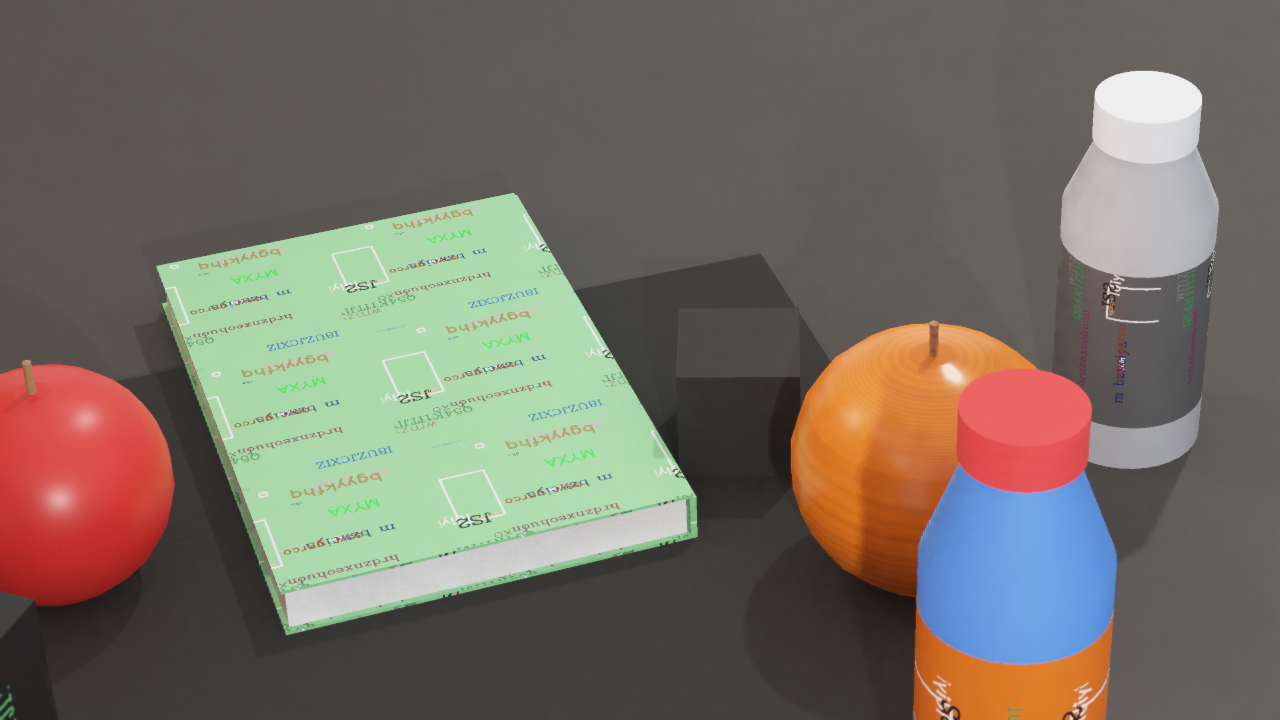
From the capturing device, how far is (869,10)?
111.5 cm

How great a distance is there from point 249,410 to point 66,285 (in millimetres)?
126

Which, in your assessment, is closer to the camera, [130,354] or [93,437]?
[93,437]

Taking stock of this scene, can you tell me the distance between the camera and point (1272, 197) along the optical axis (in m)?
0.99

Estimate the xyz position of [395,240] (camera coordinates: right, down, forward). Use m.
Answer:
(-0.080, -0.039, 0.958)

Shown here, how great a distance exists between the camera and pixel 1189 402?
2.844ft

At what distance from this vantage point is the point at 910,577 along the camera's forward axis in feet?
2.60

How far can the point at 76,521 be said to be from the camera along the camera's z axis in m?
0.80

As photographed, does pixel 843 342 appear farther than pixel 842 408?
Yes

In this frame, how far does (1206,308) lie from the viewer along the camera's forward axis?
2.799ft

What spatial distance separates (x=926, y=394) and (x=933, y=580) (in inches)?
4.62

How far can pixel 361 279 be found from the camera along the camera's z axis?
36.97 inches

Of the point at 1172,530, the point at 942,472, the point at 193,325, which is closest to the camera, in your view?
the point at 942,472

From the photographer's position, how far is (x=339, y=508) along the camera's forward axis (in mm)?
840

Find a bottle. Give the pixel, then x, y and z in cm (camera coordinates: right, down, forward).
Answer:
[1016,562], at (8.5, 4.6, 66.0)

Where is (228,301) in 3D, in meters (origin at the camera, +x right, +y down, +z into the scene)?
(-0.131, -0.019, 0.931)

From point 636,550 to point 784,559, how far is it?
0.141 feet

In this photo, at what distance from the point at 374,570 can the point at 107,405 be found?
0.286 ft
